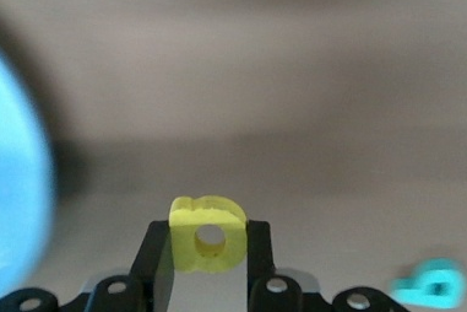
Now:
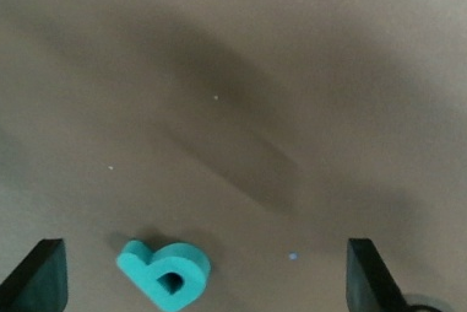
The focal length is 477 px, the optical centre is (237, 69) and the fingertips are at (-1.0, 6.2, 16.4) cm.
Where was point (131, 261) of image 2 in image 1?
[399, 292]
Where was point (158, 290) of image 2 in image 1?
[431, 299]
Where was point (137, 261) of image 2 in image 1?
[402, 290]
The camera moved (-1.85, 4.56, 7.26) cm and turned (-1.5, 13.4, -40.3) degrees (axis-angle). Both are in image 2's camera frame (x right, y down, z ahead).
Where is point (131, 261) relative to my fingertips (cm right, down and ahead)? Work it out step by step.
In image 1: (399, 292)
Lens distortion: too large to triangulate
Depth by eye ~ 17.7 cm
Right of the camera = (x - centre x) * depth / focal length = (131 - 237) * 17.7 / 477 = -3.9 cm
Down from the camera = (y - centre y) * depth / focal length = (261 - 69) * 17.7 / 477 = 7.1 cm
From the fingertips = (right, down, depth) - fingertips = (-3.9, 7.1, 17.7) - (-1.0, 6.2, 16.4) = (-2.9, 0.9, 1.3) cm
Between the fingers? maybe
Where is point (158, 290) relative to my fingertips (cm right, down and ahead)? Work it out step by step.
In image 1: (431, 299)
Lens distortion: small, but the parallax is too slight for a reliable depth
Depth by eye ~ 18.0 cm
Right of the camera = (x - centre x) * depth / focal length = (158 - 237) * 18.0 / 477 = -3.0 cm
Down from the camera = (y - centre y) * depth / focal length = (290 - 69) * 18.0 / 477 = 8.3 cm
From the fingertips = (right, down, depth) - fingertips = (-3.0, 8.3, 18.0) - (-1.0, 6.2, 16.4) = (-2.0, 2.1, 1.6) cm
Between the fingers? no
